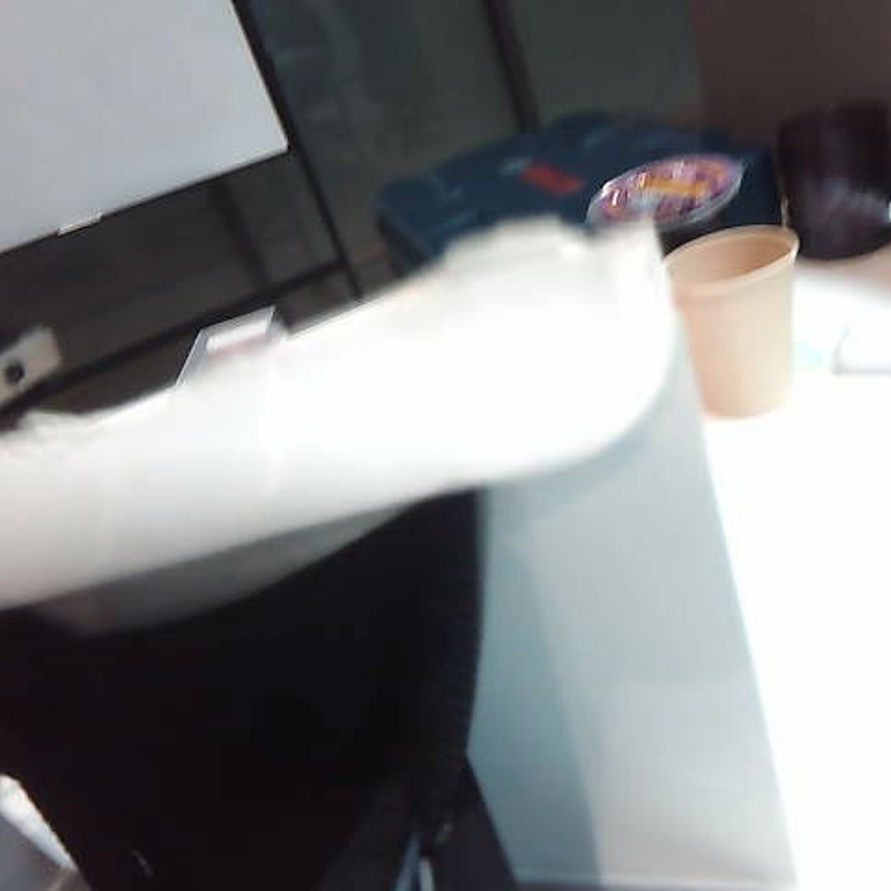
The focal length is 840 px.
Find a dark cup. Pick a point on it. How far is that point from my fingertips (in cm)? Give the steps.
Where the fingertips would meet: at (434, 771), depth ≈ 9.6 cm
Dark cup: at (839, 153), depth ≈ 61.1 cm
Forward = object depth - fingertip depth = 61.1 - 9.6 = 51.5 cm
Right of the fingertips ≈ 24.4 cm
Down from the fingertips ≈ -24.6 cm
Total distance = sqrt(forward^2 + right^2 + down^2) = sqrt(51.5^2 + 24.4^2 + (-24.6)^2) = 62.1 cm
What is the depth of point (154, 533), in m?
0.10
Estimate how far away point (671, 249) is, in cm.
51.2
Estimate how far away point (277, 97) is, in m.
2.27
